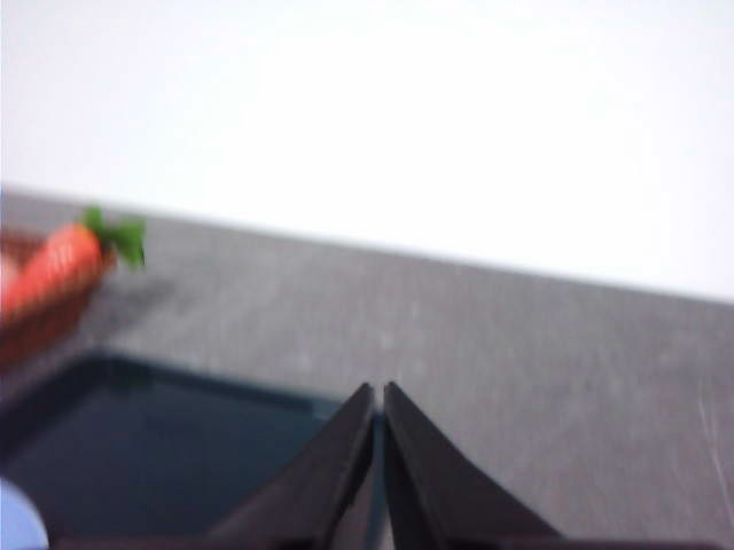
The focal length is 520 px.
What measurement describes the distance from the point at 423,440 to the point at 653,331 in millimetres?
585

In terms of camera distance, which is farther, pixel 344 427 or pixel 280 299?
pixel 280 299

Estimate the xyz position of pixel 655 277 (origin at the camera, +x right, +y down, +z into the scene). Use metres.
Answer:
(0.380, 0.006, 0.708)

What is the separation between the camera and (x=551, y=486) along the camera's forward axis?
343 millimetres

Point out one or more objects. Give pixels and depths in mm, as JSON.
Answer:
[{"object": "black tray", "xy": [139, 441], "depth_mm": 342}]

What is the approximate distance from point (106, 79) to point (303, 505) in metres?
0.86

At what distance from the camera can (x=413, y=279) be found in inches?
26.39

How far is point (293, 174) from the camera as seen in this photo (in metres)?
0.76

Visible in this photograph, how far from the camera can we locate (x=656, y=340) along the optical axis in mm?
566

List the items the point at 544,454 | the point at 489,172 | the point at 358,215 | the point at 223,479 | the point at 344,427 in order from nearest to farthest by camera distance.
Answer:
1. the point at 344,427
2. the point at 223,479
3. the point at 544,454
4. the point at 489,172
5. the point at 358,215

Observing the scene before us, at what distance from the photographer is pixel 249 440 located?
354mm

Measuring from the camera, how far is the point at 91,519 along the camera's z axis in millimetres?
282

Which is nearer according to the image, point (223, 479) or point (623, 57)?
point (223, 479)

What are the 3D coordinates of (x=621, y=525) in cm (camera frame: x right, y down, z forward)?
(15.0, 15.4, 31.7)

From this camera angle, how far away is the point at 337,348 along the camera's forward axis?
1.592 ft

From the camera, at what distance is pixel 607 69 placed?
0.62 m

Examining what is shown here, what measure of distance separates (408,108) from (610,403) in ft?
1.45

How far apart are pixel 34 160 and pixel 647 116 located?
91.8 centimetres
